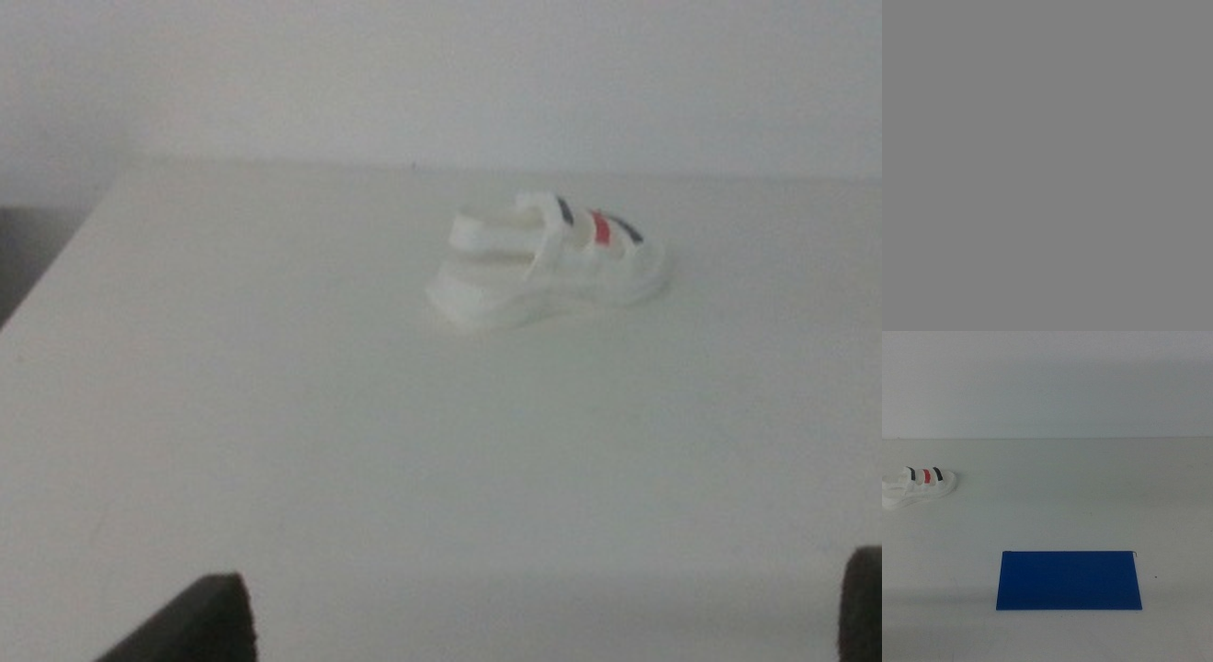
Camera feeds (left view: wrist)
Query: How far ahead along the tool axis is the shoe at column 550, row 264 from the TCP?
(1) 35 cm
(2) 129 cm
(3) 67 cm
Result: (1) 35 cm
